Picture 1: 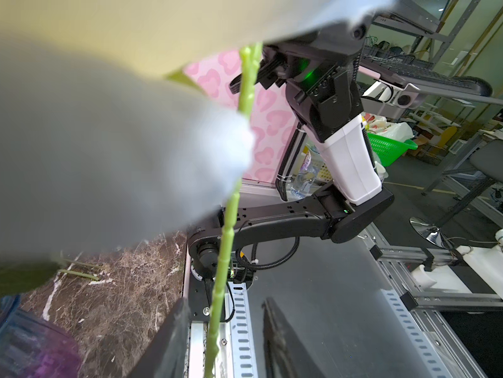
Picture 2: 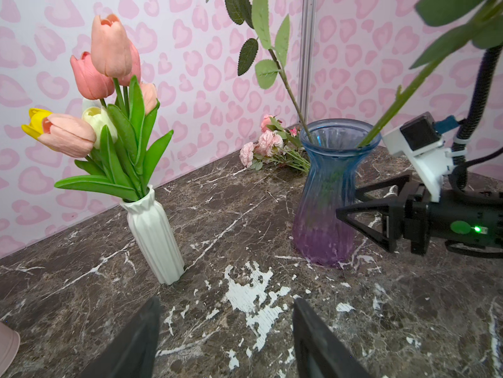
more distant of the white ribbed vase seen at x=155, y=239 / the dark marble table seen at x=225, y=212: The dark marble table.
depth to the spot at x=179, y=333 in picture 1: 7 centimetres.
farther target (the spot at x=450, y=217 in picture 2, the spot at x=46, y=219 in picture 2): The spot at x=46, y=219 in picture 2.
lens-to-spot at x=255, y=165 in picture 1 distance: 69 centimetres.
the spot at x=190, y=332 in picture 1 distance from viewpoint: 36 centimetres.
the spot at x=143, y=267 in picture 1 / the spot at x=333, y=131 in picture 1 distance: 41 centimetres.
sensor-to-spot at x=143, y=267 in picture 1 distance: 40 centimetres.
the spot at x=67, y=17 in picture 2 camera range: 41 centimetres.
